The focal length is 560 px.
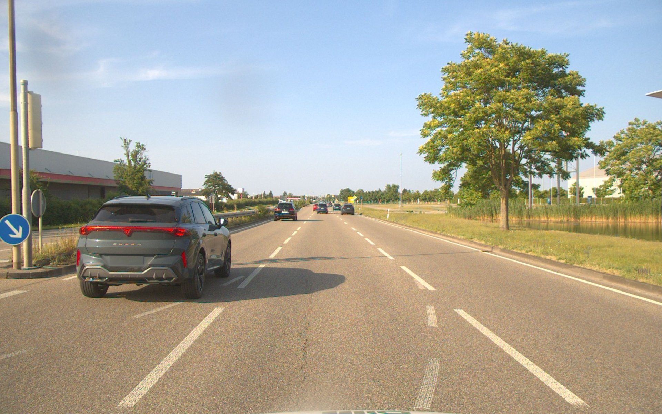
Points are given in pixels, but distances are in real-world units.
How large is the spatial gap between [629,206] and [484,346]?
2334 inches

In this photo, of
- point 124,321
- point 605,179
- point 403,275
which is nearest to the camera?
point 124,321

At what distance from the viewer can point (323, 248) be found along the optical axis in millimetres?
19668

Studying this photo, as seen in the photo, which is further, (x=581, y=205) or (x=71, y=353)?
(x=581, y=205)

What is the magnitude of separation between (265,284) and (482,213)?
62236 mm

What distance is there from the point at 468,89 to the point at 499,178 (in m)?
6.27

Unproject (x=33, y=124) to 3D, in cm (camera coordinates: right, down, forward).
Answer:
(-643, -161, 1182)

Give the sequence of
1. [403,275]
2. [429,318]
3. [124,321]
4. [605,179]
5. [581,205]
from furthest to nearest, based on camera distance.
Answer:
1. [605,179]
2. [581,205]
3. [403,275]
4. [429,318]
5. [124,321]

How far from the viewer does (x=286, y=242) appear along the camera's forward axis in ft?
73.9

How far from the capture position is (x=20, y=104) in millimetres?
11179

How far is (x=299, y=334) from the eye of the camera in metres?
6.61

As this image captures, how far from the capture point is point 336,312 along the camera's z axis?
26.3 ft

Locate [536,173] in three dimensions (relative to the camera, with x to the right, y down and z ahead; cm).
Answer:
(1406, -205, 3913)

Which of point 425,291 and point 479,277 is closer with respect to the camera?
point 425,291

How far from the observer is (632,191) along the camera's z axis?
62.9 meters

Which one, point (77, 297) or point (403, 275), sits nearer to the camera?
point (77, 297)

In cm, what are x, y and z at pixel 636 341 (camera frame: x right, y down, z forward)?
(354, 154, 656)

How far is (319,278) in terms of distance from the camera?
38.1 feet

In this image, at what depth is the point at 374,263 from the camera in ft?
48.6

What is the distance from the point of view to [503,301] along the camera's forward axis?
9.15 m

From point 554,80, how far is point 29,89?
31743 millimetres

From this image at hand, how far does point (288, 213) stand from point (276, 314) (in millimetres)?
41320

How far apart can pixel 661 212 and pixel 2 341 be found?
204 feet
